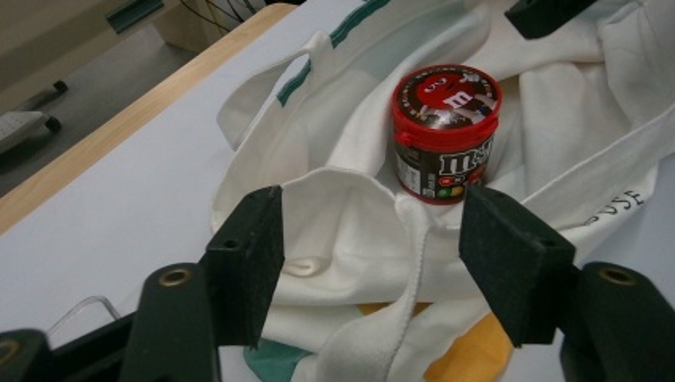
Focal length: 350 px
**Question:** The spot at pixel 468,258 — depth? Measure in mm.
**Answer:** 100 mm

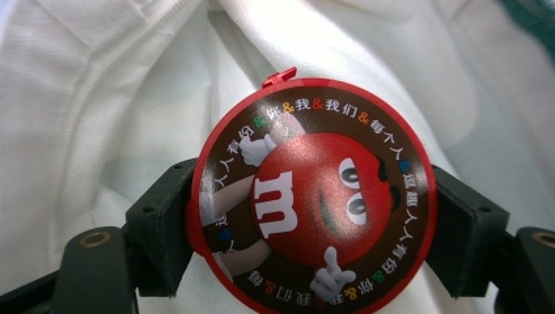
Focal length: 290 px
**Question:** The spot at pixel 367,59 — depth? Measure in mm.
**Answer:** 120 mm

